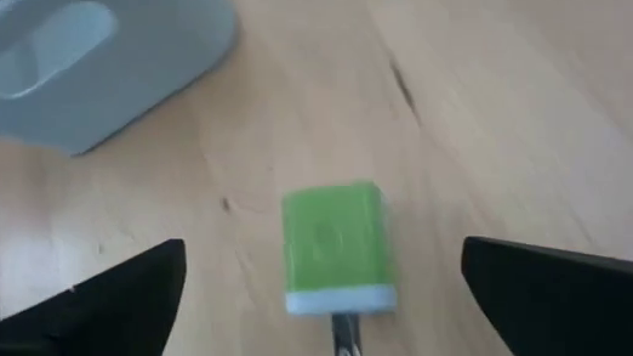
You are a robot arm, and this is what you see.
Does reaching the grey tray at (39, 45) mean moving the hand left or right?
Left.
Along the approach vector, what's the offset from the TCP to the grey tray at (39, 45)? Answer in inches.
6.4 in.
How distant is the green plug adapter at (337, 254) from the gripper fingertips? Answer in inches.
0.2 in.
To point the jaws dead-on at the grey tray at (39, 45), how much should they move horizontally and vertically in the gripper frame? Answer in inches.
6.6 in left; 2.1 in up.
